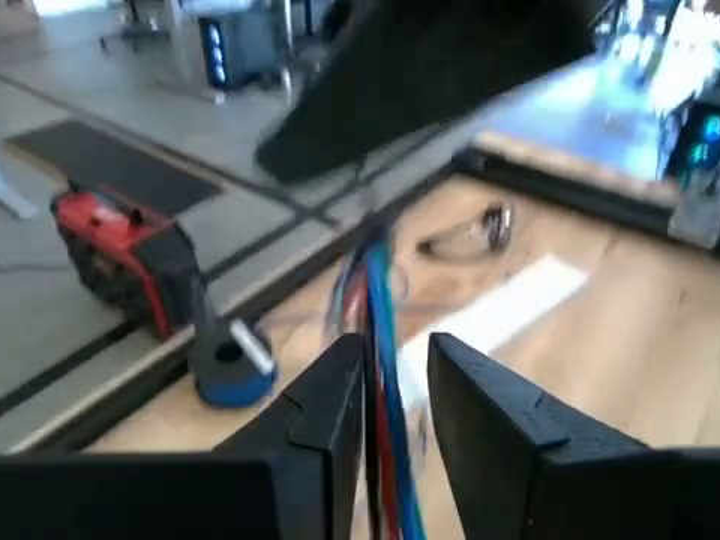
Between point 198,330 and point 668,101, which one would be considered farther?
point 668,101

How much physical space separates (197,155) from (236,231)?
84.6cm

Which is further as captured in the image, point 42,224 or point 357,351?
point 42,224

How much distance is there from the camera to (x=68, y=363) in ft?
4.834

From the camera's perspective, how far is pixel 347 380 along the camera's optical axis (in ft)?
0.260

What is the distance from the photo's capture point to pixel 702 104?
196.9 cm

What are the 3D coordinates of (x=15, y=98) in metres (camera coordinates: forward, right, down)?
(3.385, -2.421, -1.208)

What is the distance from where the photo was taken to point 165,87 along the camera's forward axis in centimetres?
358.3

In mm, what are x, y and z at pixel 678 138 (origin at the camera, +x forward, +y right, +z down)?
(2059, 1358, -560)

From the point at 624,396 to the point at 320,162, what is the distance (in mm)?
400

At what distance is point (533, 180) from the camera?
0.693m

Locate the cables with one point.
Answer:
[374,321]

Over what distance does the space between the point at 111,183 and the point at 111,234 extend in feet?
4.011

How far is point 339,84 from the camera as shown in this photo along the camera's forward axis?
0.105 m

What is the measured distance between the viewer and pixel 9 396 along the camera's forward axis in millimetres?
1381

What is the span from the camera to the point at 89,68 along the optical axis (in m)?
3.952

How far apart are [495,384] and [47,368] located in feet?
5.618
